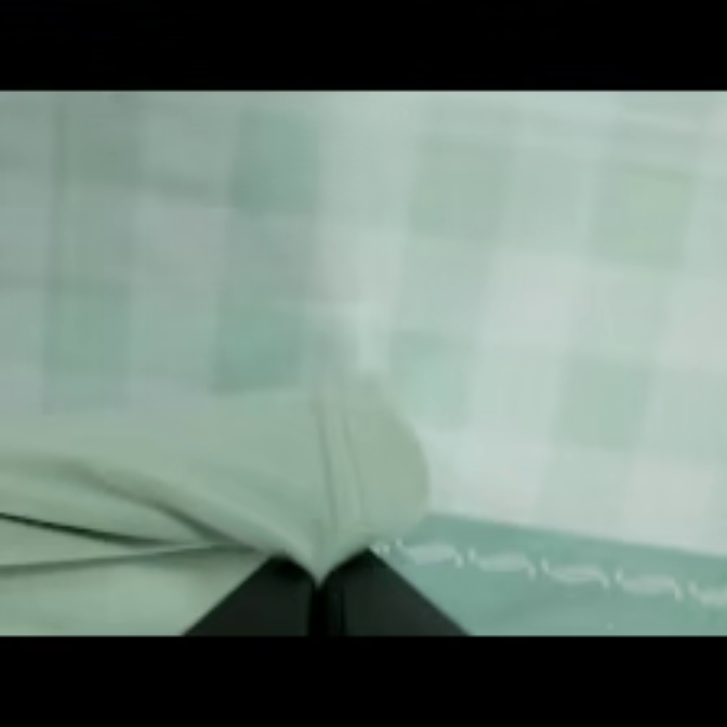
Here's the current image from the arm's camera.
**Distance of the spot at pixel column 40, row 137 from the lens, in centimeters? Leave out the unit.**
33.0

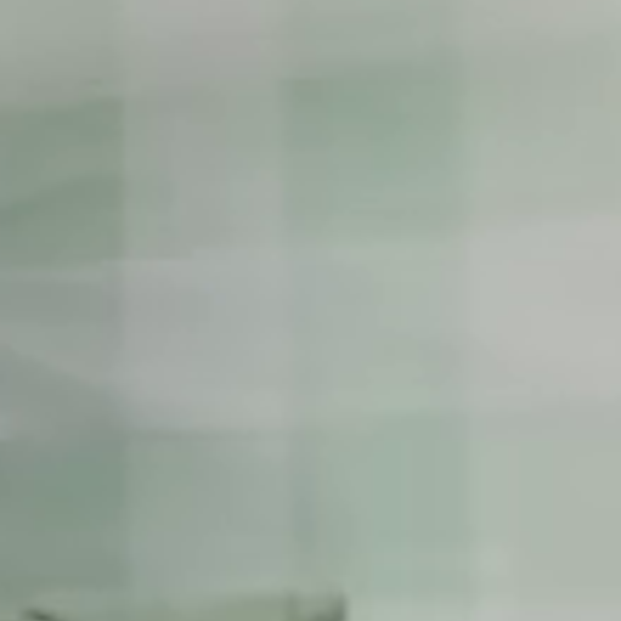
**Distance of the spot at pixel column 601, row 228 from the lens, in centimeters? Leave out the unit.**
28.6

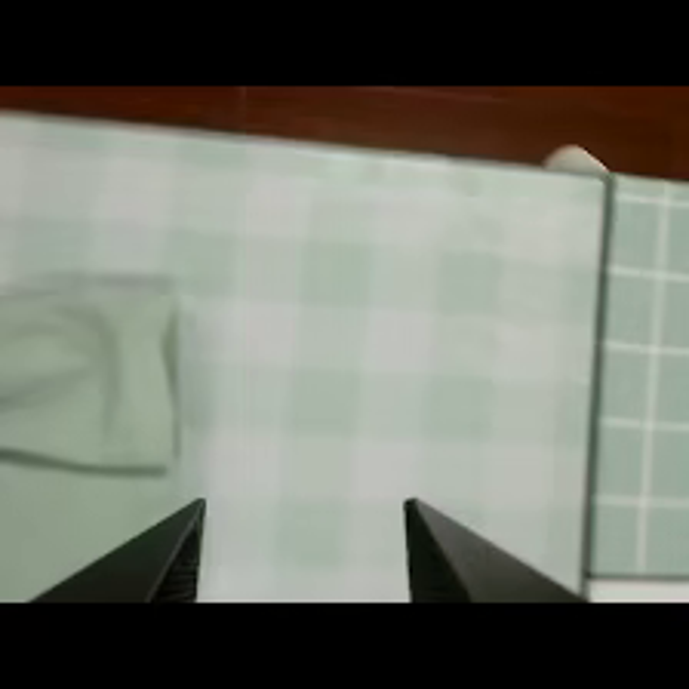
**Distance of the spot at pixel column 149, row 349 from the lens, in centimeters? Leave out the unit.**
38.4

